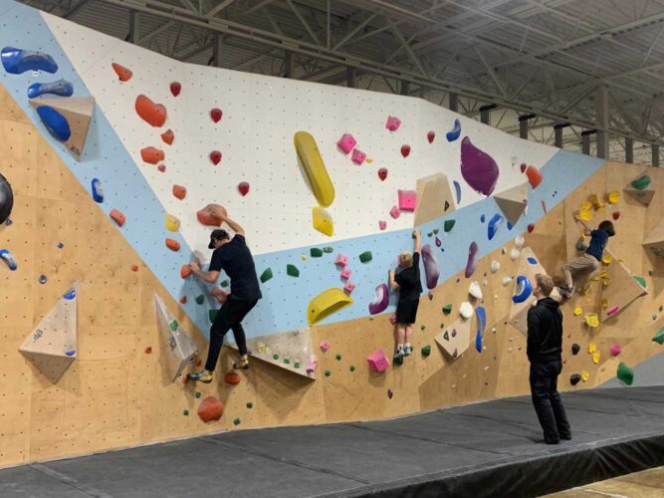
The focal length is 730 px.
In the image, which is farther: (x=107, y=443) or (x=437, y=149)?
(x=437, y=149)

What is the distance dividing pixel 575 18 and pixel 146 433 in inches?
301

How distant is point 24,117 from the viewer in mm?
5096

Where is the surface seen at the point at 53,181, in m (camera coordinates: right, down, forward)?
(-1.95, -0.47, 5.20)

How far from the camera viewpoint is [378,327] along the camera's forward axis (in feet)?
22.4

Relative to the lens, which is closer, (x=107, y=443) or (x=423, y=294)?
(x=107, y=443)

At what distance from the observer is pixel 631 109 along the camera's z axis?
14.3 meters

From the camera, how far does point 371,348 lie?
6.77 m

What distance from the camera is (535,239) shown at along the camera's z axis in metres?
8.55

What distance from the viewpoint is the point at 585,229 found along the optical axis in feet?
29.5

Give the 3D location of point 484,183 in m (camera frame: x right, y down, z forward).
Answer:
(1.69, -0.72, 8.00)

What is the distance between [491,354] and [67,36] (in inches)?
206

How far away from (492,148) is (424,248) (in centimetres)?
170

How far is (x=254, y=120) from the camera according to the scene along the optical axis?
6352 millimetres

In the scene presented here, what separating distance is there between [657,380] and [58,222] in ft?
25.7

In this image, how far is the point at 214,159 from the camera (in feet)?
20.0

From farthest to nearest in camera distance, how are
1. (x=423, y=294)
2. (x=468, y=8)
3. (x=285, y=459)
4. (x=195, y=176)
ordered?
(x=468, y=8)
(x=423, y=294)
(x=195, y=176)
(x=285, y=459)

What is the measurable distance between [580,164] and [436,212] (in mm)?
2800

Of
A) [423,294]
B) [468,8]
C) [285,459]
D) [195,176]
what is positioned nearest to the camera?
[285,459]

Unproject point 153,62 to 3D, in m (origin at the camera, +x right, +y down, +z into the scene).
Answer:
(-1.41, -1.48, 5.86)

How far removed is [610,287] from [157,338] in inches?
236

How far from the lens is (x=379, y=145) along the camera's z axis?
7040 mm

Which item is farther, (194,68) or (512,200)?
(512,200)
